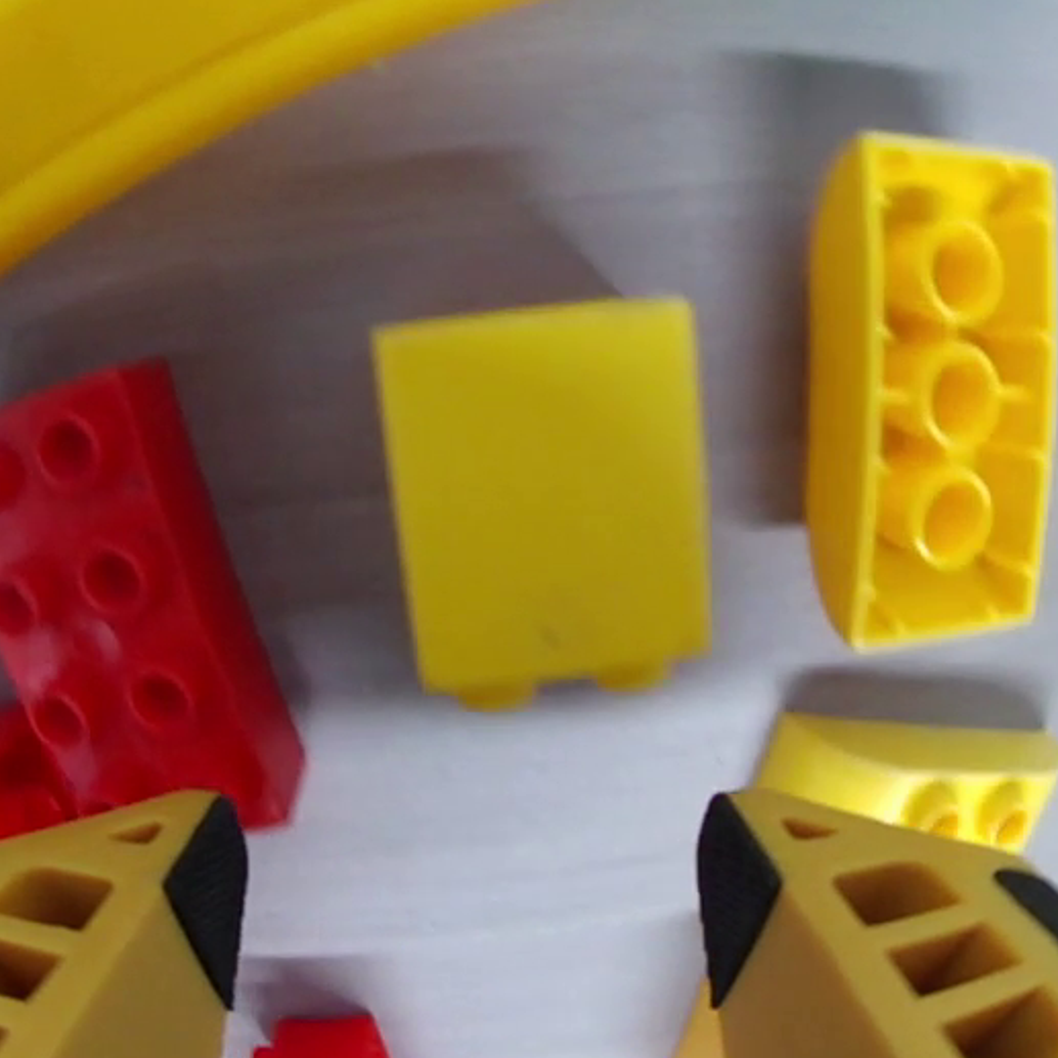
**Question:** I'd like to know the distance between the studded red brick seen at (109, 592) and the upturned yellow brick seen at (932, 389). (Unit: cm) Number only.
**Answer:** 10.6

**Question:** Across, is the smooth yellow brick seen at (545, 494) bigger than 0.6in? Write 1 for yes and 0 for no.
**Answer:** 1

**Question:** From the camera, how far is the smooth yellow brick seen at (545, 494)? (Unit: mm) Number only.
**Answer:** 84

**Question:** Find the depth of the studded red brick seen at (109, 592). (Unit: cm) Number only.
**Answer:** 9.8

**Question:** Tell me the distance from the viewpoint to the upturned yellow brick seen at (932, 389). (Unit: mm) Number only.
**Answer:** 96

